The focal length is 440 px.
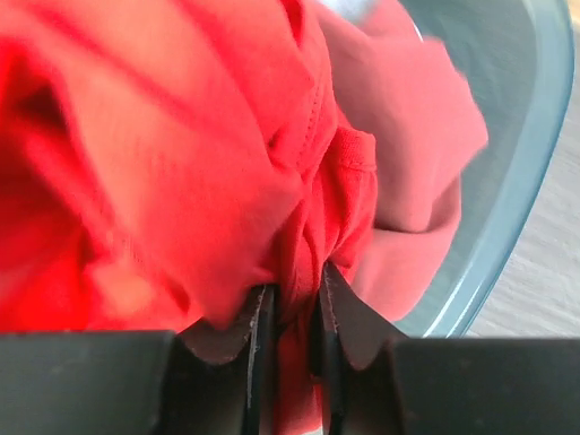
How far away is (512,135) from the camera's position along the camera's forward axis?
0.21 metres

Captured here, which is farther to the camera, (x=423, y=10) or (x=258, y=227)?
(x=423, y=10)

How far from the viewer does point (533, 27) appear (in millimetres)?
208

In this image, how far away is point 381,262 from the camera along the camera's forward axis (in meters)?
0.19

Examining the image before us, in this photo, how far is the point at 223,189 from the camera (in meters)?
0.11

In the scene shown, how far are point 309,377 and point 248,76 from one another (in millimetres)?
84

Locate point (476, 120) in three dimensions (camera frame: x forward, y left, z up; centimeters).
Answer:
(19.9, -8.5, 4.4)

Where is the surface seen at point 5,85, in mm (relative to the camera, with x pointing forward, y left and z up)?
(121, 77, 36)

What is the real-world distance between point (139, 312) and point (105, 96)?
62 mm

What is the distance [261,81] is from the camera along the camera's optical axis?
116 mm

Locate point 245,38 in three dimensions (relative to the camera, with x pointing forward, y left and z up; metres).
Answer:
(0.115, 0.011, 0.046)

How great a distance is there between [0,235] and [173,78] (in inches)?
2.90

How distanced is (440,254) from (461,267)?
0.01m

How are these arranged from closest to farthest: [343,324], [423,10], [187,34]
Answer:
[343,324] < [187,34] < [423,10]

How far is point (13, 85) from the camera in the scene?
0.403ft

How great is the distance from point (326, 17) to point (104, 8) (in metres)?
0.09

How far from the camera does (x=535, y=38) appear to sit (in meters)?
0.21

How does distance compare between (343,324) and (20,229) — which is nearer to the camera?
(343,324)

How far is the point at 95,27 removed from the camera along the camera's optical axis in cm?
11.1

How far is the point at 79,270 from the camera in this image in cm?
14.2

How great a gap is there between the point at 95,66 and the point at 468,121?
0.508 ft

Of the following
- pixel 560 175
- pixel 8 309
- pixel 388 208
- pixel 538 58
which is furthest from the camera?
pixel 560 175

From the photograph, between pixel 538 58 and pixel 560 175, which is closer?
pixel 538 58
